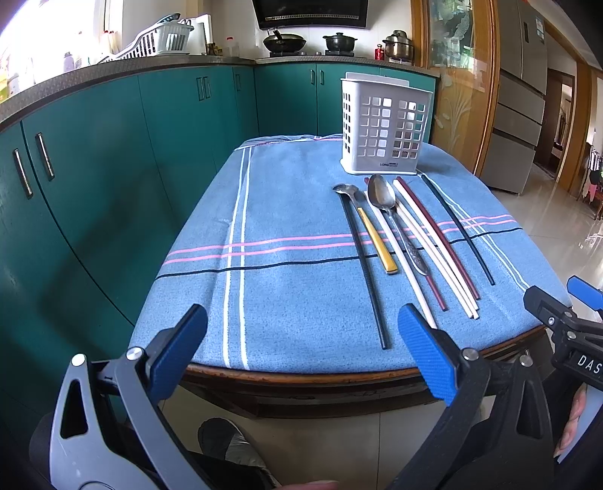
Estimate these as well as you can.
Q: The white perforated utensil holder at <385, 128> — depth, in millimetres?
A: 315
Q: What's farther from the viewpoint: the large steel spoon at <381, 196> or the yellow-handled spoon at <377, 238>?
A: large steel spoon
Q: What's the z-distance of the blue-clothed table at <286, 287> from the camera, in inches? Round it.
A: 8
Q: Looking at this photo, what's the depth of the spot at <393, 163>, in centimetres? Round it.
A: 36
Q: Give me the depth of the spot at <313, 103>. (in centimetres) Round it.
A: 137
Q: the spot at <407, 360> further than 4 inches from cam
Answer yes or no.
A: Yes.
